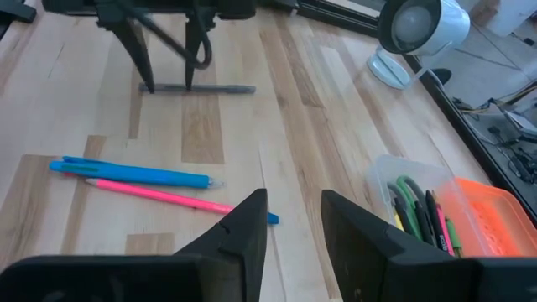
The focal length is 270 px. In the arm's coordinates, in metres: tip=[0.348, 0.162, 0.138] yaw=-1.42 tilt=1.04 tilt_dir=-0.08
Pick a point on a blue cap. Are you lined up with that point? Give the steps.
Blue cap: at (273, 219)
Going straight down, the gripper lands at: (213, 279)
Gap right in the picture: about 0.053 m
Gap up in the picture: about 0.060 m
Picture right, in the arm's axes = (cos(yaw), sin(yaw)) = (cos(-1.42), sin(-1.42)) = (0.150, -0.989)
Picture up, in the arm's axes = (-sin(yaw), cos(yaw)) = (0.989, 0.150)
Move = gap right * picture right + gap up * picture up = 0.053 * (0.150, -0.989) + 0.060 * (0.989, 0.150) = (0.067, -0.043) m
New position = tip + move = (0.348, 0.162) + (0.067, -0.043) = (0.415, 0.119) m
Length of the move = sqrt(0.067^2 + (-0.043)^2) = 0.080 m
Lined up (within 0.02 m)? 0.080 >= 0.02, so no
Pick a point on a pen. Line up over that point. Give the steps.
Pen: at (118, 187)
Going straight down, the gripper lands at: (213, 279)
Gap right in the picture: about -0.094 m
Gap up in the picture: about 0.068 m
Picture right, in the arm's axes = (cos(yaw), sin(yaw)) = (cos(-1.42), sin(-1.42)) = (0.150, -0.989)
Picture up, in the arm's axes = (-sin(yaw), cos(yaw)) = (0.989, 0.150)
Move = gap right * picture right + gap up * picture up = -0.094 * (0.150, -0.989) + 0.068 * (0.989, 0.150) = (0.053, 0.103) m
New position = tip + move = (0.348, 0.162) + (0.053, 0.103) = (0.401, 0.265) m
Length of the move = sqrt(0.053^2 + 0.103^2) = 0.116 m
Lined up to begin with (within 0.02 m)? 0.116 >= 0.02, so no
